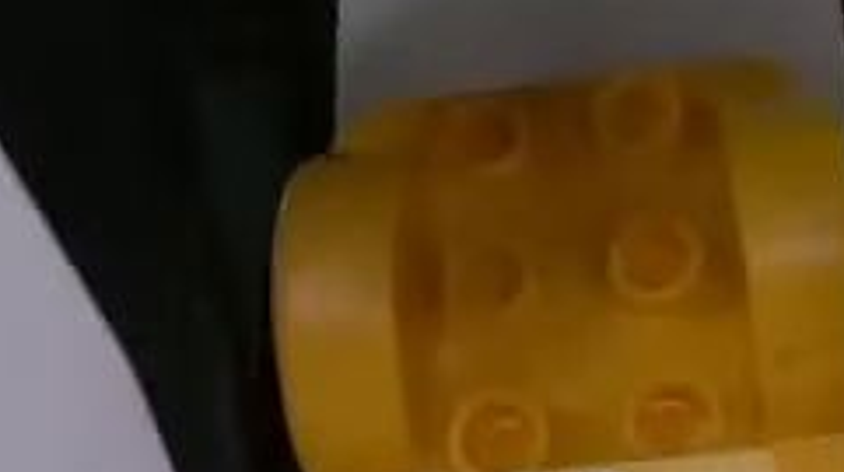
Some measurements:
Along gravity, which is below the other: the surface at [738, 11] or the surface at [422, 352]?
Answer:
The surface at [738, 11]
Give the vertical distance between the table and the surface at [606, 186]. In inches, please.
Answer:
1.1 inches
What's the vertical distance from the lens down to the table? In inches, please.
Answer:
5.6 inches
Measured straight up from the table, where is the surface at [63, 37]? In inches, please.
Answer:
2.3 inches
